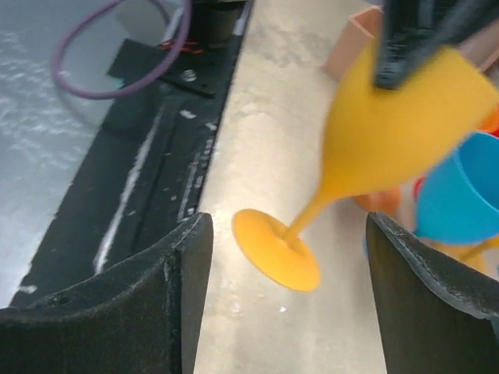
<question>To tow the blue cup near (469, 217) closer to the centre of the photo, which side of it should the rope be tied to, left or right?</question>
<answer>left</answer>
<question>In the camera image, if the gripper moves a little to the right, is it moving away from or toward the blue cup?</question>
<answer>toward</answer>
